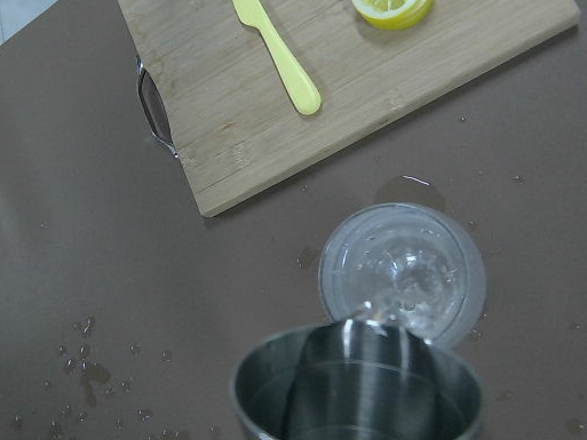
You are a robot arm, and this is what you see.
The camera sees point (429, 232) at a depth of 24.3 cm.
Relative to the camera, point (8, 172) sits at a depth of 55.2 cm.
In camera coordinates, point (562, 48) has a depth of 39.2 cm.
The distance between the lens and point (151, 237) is 48.6 cm.
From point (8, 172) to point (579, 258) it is 53.2 cm.
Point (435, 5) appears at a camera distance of 41.1 cm.
